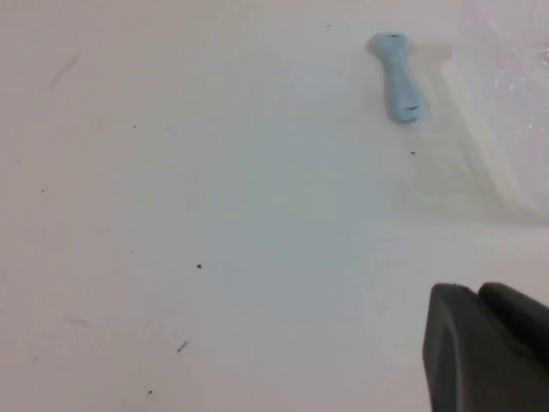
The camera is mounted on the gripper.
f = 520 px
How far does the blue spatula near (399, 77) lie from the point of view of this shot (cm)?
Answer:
43.9
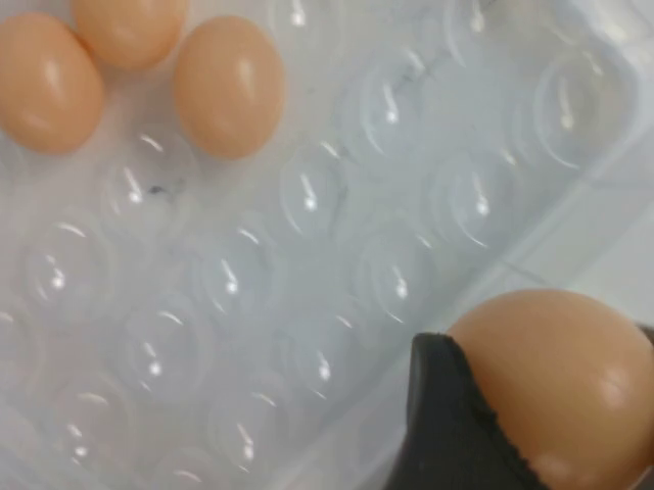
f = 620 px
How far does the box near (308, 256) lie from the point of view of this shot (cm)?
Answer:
26.4
